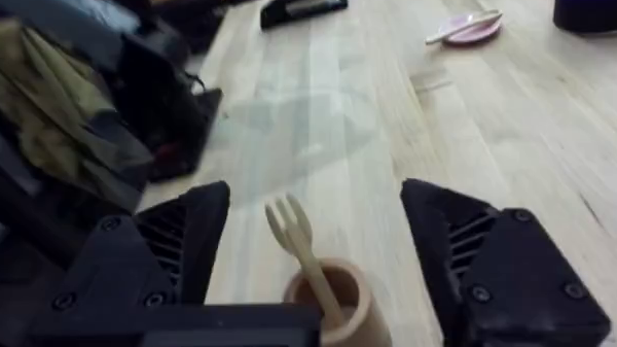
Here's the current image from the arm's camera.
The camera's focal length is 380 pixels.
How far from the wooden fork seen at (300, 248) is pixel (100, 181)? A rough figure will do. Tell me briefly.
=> Around 60 in.
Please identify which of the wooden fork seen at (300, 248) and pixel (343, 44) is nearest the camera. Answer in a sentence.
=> That would be the wooden fork seen at (300, 248).
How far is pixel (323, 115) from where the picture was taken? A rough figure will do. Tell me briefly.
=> Close to 19 in.
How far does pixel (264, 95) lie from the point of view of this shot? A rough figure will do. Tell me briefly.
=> Maybe 23 in.
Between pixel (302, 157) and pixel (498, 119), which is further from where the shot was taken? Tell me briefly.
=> pixel (302, 157)
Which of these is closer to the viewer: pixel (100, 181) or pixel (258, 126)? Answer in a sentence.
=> Pixel (258, 126) is nearer the lens.
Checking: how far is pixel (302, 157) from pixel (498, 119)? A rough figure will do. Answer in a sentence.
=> The distance is about 8 in.
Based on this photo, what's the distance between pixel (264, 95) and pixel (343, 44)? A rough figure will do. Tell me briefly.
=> Best guess: 6 in.
